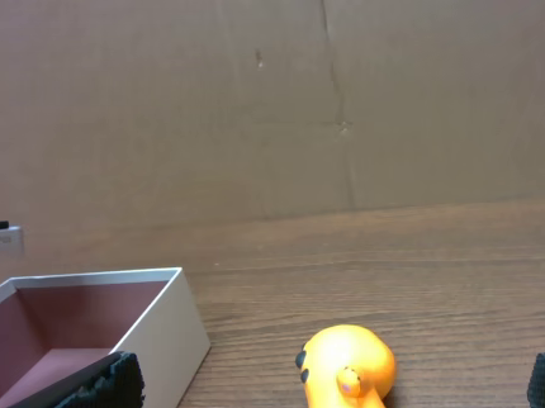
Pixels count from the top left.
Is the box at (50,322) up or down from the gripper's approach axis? down
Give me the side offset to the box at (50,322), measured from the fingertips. left 28.7 centimetres
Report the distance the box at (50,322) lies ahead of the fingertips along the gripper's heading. 26.4 centimetres
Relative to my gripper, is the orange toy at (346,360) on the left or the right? right
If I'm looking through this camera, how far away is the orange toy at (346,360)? 27.7 centimetres
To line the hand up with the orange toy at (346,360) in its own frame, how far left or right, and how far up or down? right 1.1 centimetres, down 12.6 centimetres
